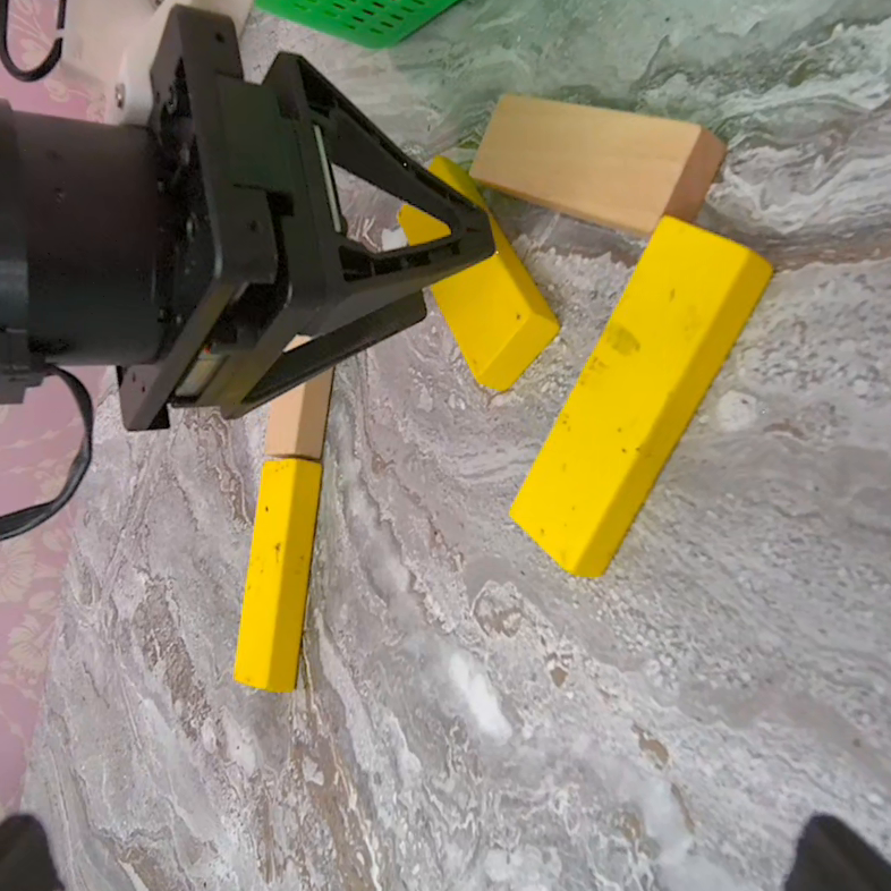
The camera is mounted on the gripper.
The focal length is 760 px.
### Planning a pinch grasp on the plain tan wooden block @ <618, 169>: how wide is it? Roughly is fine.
About 3 centimetres

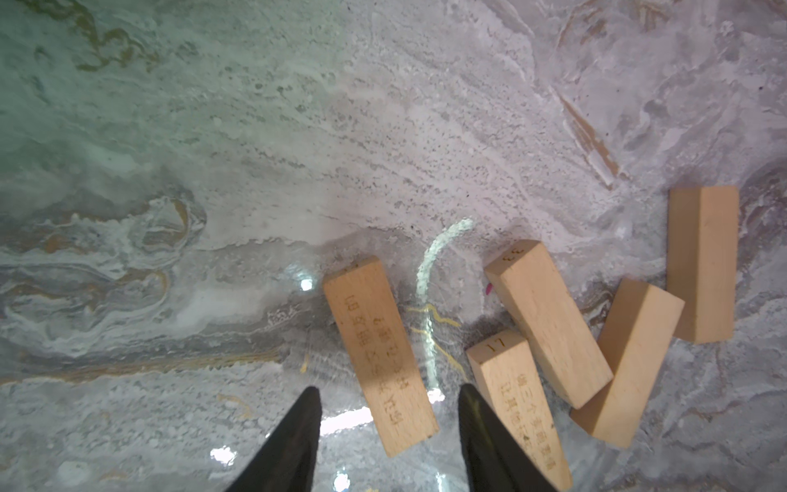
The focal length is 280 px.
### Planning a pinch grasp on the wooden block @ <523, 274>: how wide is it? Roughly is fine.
About 3 centimetres

